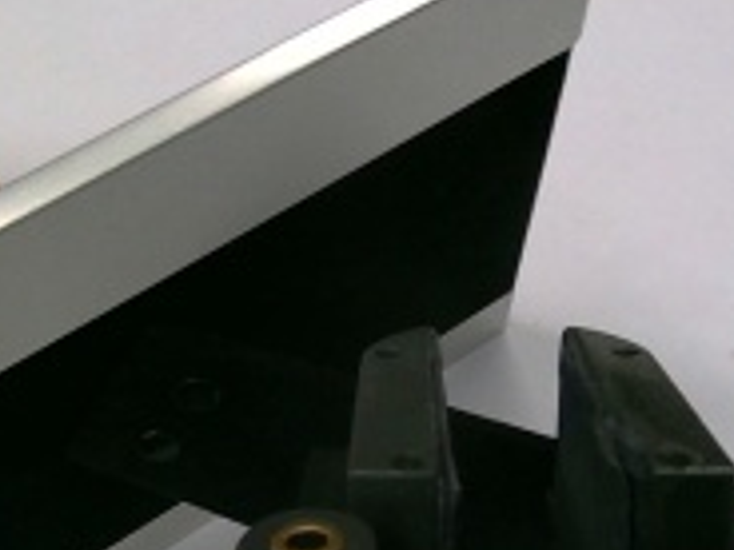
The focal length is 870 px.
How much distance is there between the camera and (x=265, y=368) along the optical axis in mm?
162

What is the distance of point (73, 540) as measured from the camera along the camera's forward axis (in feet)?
0.66

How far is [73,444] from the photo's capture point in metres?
0.17

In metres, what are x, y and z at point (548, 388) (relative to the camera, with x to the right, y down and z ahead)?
(0.055, 0.034, 0.257)

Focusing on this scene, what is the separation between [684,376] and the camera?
9.93 inches

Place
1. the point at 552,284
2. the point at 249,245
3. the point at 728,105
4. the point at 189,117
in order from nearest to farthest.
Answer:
the point at 189,117 < the point at 249,245 < the point at 552,284 < the point at 728,105

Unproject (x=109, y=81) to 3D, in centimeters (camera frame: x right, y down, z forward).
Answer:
(-10.8, -8.1, 38.0)

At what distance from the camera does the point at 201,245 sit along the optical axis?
5.81 inches

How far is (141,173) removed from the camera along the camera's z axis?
5.02 inches

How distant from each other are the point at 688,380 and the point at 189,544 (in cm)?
15.3

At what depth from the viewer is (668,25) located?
34.8 cm

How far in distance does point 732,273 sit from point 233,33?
233 millimetres

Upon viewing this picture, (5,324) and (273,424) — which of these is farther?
(273,424)

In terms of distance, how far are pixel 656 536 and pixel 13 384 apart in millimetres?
113

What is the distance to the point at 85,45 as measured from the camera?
39.8 cm

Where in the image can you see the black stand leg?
[488, 508]

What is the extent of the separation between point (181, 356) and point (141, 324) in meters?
0.01

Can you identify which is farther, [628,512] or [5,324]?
[5,324]
